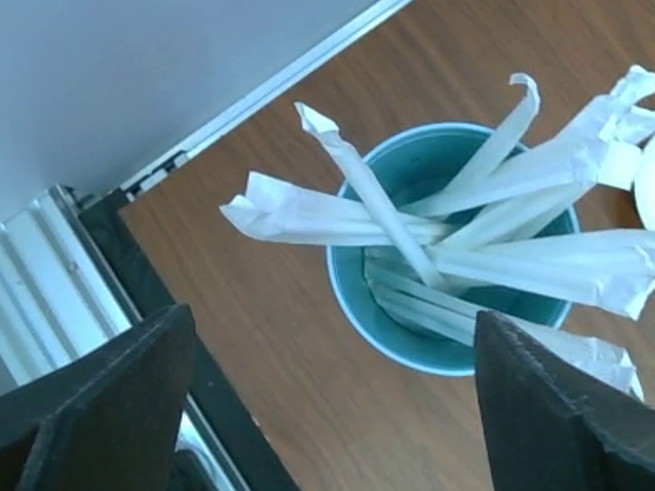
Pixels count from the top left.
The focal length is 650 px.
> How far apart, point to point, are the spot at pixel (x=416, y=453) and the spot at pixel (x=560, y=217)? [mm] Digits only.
211
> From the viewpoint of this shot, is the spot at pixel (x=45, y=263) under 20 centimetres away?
no
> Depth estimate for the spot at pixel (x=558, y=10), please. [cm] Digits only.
41.7
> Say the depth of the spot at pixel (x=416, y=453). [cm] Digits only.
41.6
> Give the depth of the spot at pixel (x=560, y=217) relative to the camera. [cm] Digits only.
26.8
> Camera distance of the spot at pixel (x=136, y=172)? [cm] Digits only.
51.3
